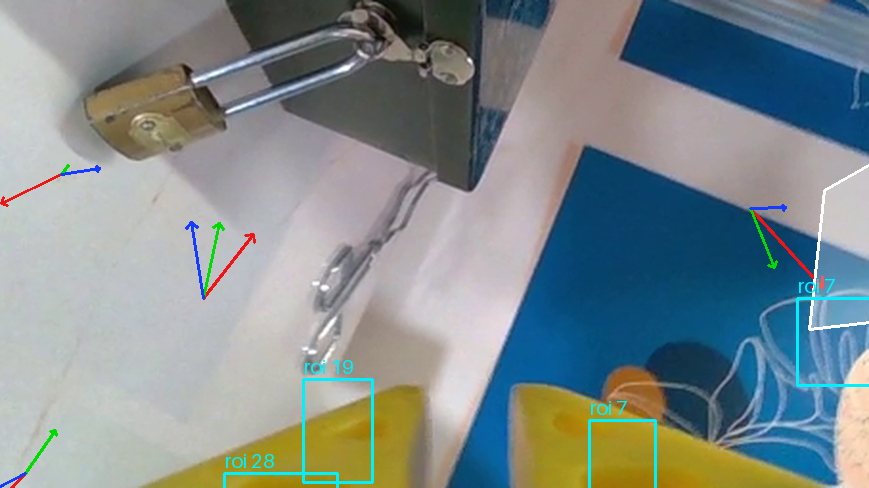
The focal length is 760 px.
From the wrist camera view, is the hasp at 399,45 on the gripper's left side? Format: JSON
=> {"answer": true}
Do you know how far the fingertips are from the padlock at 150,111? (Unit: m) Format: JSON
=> {"answer_m": 0.126}
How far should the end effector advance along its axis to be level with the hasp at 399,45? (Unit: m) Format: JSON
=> {"answer_m": 0.120}
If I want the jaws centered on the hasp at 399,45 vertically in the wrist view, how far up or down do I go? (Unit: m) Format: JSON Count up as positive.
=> {"up_m": 0.009}
